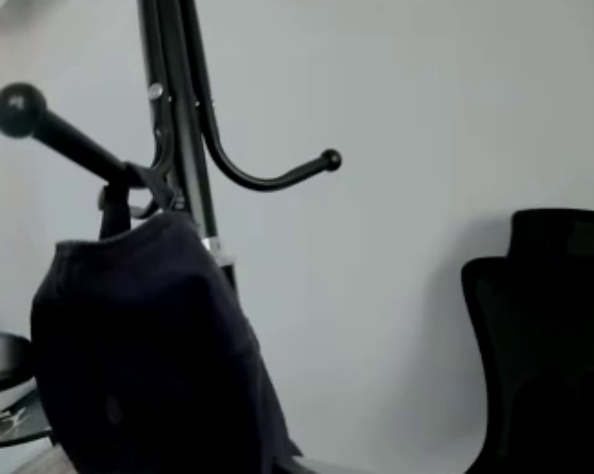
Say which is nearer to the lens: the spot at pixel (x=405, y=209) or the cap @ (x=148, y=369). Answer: Closer: the cap @ (x=148, y=369)
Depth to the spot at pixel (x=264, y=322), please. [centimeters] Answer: 83.8 cm.
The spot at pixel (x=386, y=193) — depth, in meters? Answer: 0.788 m or so.
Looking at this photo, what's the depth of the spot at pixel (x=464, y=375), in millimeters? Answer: That's 747 mm.
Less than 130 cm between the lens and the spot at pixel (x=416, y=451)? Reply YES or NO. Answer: YES
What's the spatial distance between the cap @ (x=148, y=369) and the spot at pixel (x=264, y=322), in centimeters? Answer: Around 78.9 cm, point to point.
